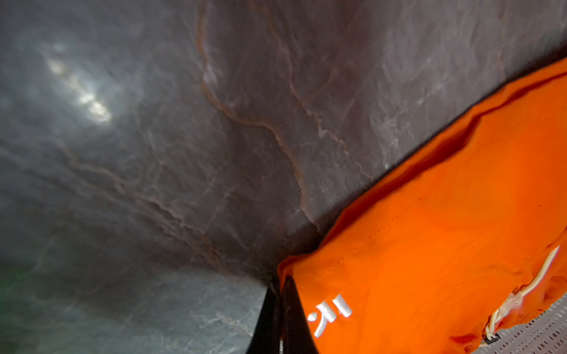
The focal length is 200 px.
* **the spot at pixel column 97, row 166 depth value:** 51 millimeters.
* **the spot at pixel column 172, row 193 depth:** 62 millimeters.
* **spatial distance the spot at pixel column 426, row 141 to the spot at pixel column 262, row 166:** 81 millimeters.
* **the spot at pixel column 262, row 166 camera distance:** 69 millimeters.
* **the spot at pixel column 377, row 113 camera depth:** 77 millimeters.
